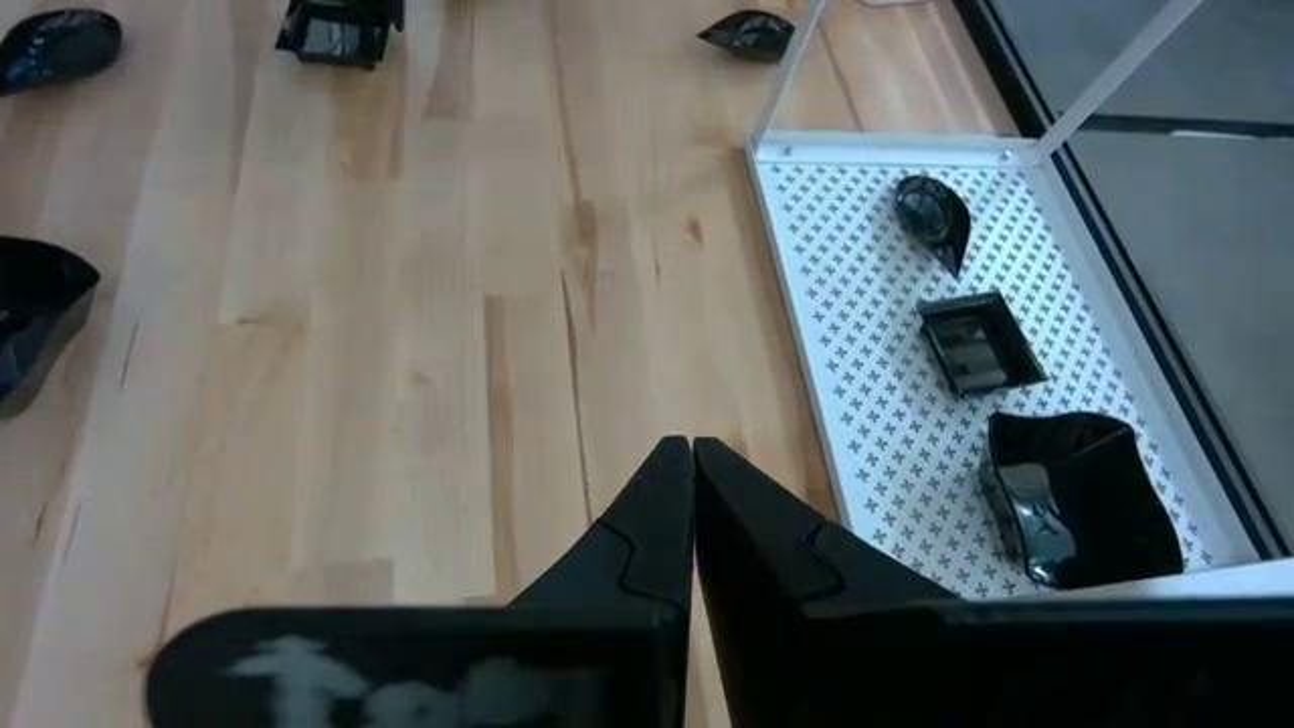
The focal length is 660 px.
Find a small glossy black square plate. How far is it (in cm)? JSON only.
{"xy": [973, 332], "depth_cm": 39.1}
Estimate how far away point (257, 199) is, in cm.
36.0
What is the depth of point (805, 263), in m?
0.403
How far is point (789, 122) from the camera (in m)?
0.462
